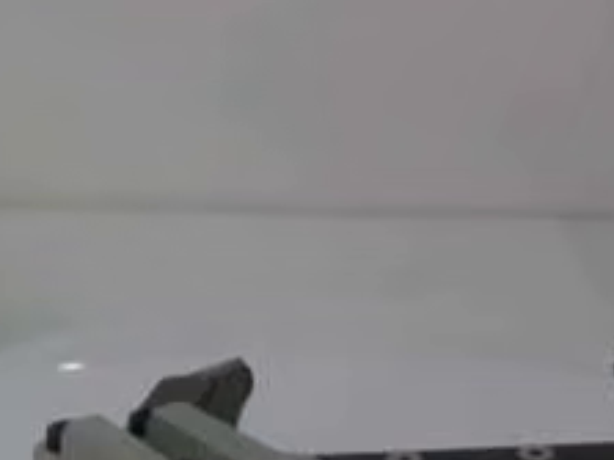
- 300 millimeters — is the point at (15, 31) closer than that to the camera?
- No.
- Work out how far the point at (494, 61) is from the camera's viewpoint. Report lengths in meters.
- 0.544 meters.
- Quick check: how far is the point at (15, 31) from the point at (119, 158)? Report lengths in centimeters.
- 9.9 centimeters.
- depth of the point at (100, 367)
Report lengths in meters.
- 0.369 meters.
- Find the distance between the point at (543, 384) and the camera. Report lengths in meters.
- 0.366 meters.
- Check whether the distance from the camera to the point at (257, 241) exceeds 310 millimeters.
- Yes.
